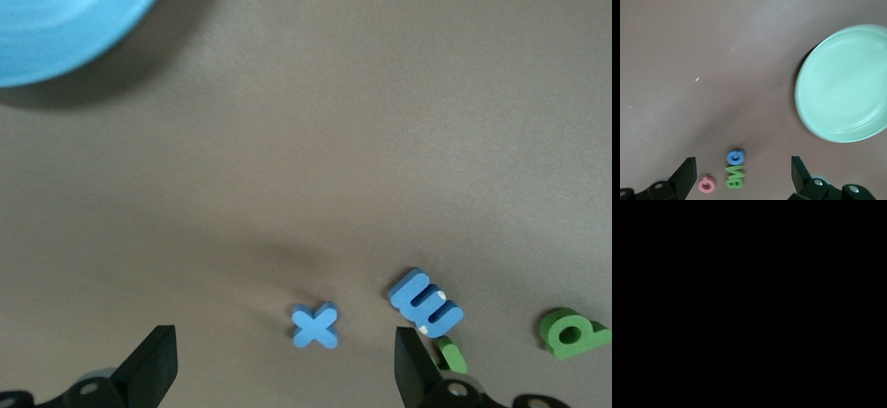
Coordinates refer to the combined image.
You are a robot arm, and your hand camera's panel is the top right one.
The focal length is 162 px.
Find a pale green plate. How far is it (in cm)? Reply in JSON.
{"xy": [843, 83], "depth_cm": 29.0}
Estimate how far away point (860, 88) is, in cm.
29.3
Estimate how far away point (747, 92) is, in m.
0.291
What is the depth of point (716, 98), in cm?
29.1
